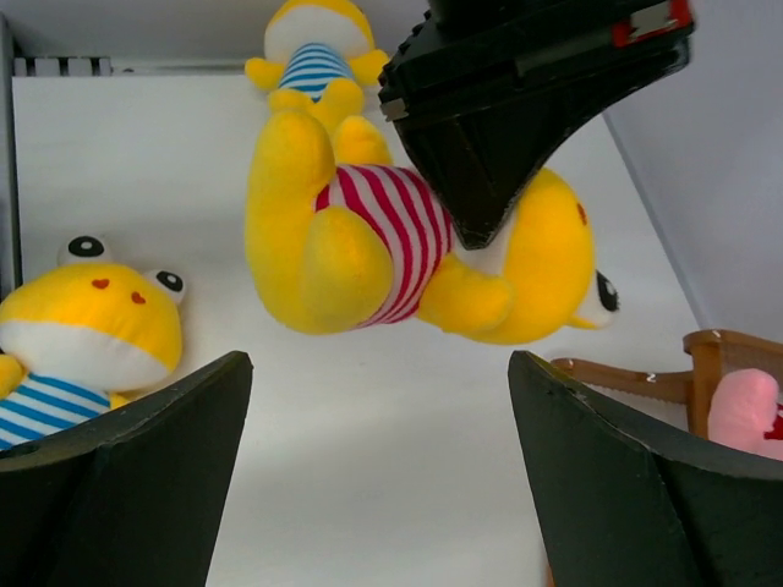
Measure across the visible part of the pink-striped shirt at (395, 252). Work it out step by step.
Actual size ~ 6.7 cm
Edges: (365, 165), (416, 309)
Size in the image = sqrt((416 - 365)**2 + (309 - 165)**2) = 153 px
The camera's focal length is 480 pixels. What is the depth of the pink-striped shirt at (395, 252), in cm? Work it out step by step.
Distance from the camera = focal length * actual size / size in the image = 480 * 6.7 / 153 = 21.0 cm
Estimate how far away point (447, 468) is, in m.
0.444
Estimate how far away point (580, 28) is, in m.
0.138
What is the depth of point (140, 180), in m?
0.464
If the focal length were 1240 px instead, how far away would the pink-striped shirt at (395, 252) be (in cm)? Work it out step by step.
Distance from the camera = focal length * actual size / size in the image = 1240 * 6.7 / 153 = 54.3 cm
